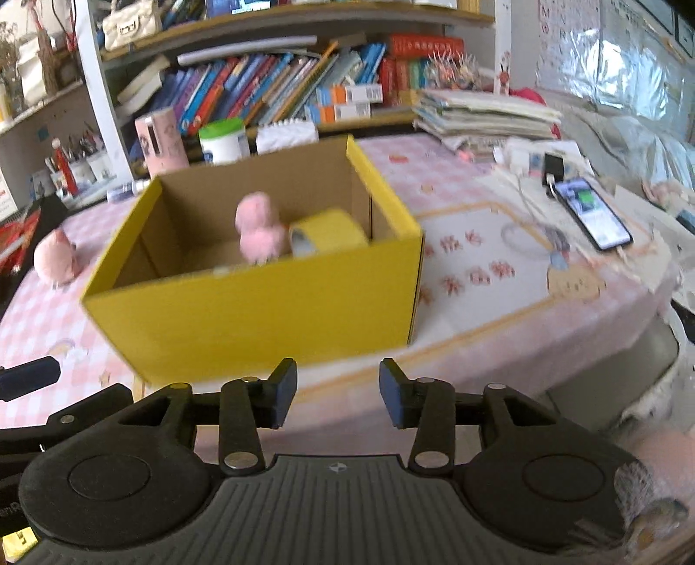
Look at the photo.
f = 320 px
The spot at (x=419, y=209) is how far from the camera in centimeters? 45.5
The spot at (x=328, y=132) is how far from the camera in centimeters? 70.8
The spot at (x=349, y=167) is how far from the camera in centimeters? 38.2
The spot at (x=550, y=292) is how far from the camera in centimeters? 31.7
